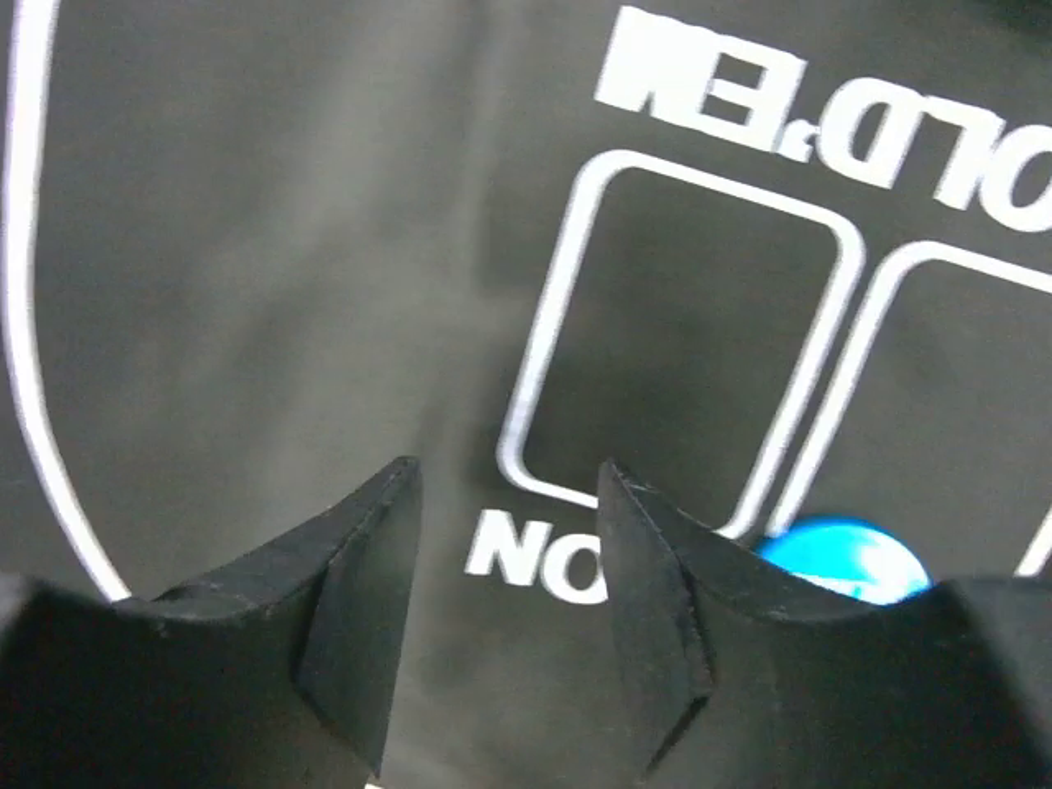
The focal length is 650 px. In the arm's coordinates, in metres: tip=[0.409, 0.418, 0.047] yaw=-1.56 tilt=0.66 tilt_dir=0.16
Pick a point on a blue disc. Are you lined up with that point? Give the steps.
Blue disc: pixel (842, 554)
Where the gripper would land if lowered straight down: (525, 433)
Error right in the picture ≈ 0.088 m
Error up in the picture ≈ -0.031 m
Picture right, in the arm's axes = (cos(yaw), sin(yaw)) = (cos(-1.56), sin(-1.56)) = (0.011, -1.000)
Picture up, in the arm's axes = (-sin(yaw), cos(yaw)) = (1.000, 0.011)
Move = error right · picture right + error up · picture up = 0.088 · (0.011, -1.000) + (-0.031) · (1.000, 0.011) = (-0.030, -0.088) m
Goal = tip + move = (0.409, 0.418) + (-0.030, -0.088) = (0.379, 0.330) m
Length of the move = √((-0.030)² + (-0.088)²) = 0.093 m
Lined up (within 0.02 m)? 0.093 ≥ 0.02, so no
